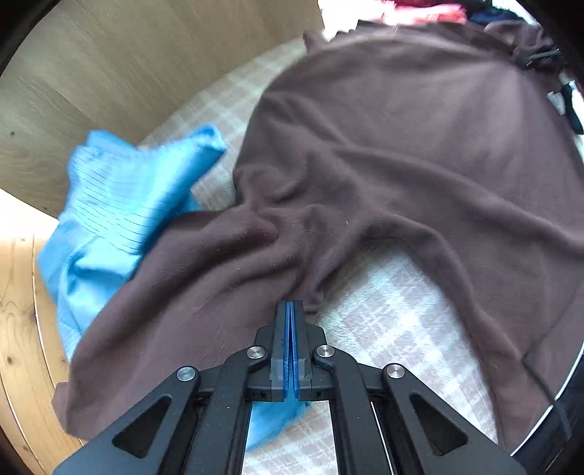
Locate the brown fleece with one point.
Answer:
(383, 146)

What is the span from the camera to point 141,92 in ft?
0.758

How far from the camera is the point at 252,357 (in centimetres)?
7.4

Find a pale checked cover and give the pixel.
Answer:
(394,322)

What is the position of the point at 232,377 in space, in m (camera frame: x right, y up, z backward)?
(-0.019, -0.043, -0.063)

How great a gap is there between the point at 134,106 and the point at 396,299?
434mm

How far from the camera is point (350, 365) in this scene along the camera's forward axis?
6.8 cm

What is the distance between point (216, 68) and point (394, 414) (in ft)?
1.473

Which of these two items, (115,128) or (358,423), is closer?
(358,423)

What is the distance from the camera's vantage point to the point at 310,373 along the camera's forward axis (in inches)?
2.73

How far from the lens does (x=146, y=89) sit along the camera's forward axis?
0.233 metres

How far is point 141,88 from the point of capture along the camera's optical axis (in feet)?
0.742

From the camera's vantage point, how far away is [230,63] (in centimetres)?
28.1

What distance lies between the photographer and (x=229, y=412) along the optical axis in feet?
0.157

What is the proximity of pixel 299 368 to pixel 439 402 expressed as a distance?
5.1cm

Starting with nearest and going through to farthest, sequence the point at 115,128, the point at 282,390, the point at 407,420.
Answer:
the point at 407,420, the point at 282,390, the point at 115,128

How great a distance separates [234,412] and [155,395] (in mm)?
28

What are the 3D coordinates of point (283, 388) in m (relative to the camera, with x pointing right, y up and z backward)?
(-0.002, -0.047, -0.064)
